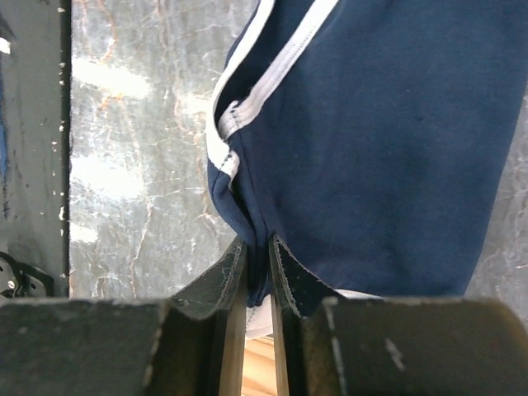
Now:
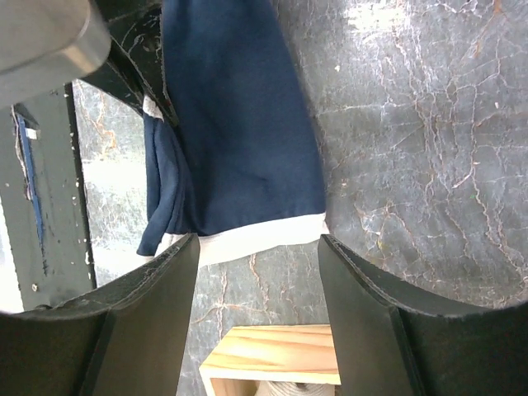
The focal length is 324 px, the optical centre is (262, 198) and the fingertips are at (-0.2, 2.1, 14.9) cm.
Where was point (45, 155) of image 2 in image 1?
[21, 79]
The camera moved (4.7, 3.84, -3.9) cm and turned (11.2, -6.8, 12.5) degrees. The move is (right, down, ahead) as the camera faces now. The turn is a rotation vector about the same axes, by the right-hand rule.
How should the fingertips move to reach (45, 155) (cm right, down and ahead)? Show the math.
In image 1: (21, 79)
Lens distortion: small
Corrected for the turn = (21, 79) rotated by (-11.2, 6.8, -12.5) degrees = (72, 197)
Disparity in y = 197 - 155 = 42 px
Pixels from centre = 197 - 198 = -1 px
Depth = (focal length · move down - pixels from centre · move ahead) / disparity = (324 · 3.84 - (-1) · (-3.9)) / 42 = (1244.16 - 3.9) / 42 = 1240.26 / 42 = 29.5 cm
Right of the camera ≈ -20.0 cm
Down from the camera ≈ -4.0 cm
Offset = (right, down, depth) - fingertips = (-20.0, -4.0, 29.5) - (-0.2, 2.1, 14.9) = (-19.8, -6.1, 14.6) cm
If I closed now, would that point be between the fingertips? no
